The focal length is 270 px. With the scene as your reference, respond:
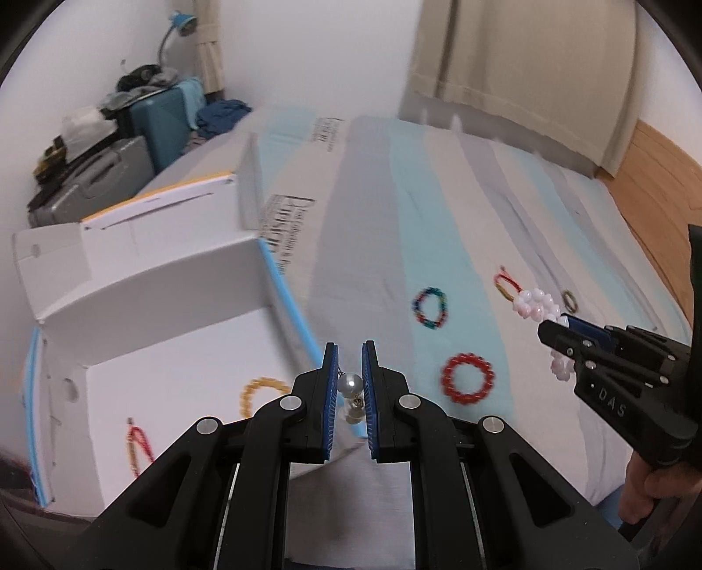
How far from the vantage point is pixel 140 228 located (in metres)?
0.38

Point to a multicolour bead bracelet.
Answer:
[431, 308]

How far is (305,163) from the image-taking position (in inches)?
27.76

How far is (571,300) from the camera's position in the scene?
16.79 inches

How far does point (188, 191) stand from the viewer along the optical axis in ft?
1.34

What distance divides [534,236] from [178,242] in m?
0.82

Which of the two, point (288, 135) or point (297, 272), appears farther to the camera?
point (288, 135)

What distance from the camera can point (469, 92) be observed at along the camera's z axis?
802mm

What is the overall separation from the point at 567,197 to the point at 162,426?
1.39 meters

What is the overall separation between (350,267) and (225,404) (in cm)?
27.6

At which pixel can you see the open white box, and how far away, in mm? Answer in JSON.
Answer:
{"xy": [176, 377], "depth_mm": 274}

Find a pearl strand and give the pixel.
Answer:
(350, 385)

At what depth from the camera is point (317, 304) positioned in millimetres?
374

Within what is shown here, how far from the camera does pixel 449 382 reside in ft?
1.02

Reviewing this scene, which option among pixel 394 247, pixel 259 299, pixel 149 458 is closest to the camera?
pixel 149 458

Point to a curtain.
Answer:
[518,57]

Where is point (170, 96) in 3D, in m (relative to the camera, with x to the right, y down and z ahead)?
(-0.646, -0.694, 0.627)

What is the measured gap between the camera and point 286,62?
82.7 cm

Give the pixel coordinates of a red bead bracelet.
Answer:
[467, 378]

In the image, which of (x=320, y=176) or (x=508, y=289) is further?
(x=320, y=176)

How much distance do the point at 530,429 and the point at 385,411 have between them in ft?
1.12

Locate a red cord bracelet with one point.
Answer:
(140, 441)

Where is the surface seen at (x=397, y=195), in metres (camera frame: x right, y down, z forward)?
(0.117, -0.222, 0.618)
